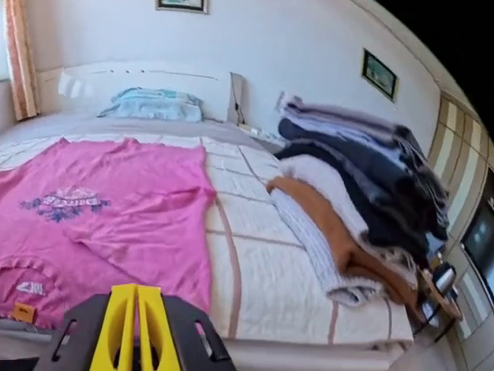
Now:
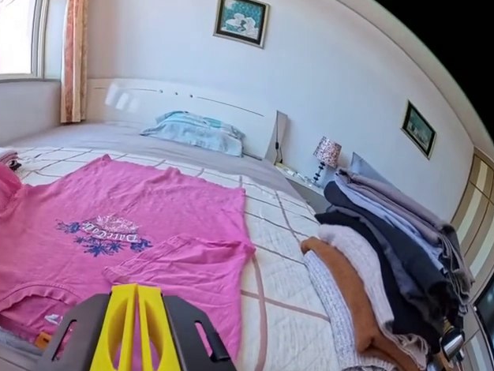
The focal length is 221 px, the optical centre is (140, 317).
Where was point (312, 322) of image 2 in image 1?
[286, 250]
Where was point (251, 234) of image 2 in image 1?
[213, 182]
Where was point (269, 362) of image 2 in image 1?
[246, 293]
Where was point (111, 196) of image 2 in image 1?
[70, 171]
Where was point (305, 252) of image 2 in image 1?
[270, 191]
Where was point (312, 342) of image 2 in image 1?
[288, 268]
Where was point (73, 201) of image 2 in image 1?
[34, 182]
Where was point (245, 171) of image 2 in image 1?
[204, 133]
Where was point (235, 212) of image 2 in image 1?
[195, 166]
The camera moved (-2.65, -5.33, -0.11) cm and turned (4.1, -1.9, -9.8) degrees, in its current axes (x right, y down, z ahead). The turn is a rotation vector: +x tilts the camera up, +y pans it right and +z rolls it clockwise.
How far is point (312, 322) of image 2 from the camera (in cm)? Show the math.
Match in image 1: (286, 250)
Lens distortion: too large to triangulate
Depth ~ 31.2 cm
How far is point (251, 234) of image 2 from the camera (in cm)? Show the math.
Match in image 1: (213, 182)
Lens distortion: too large to triangulate
Depth ~ 47.8 cm
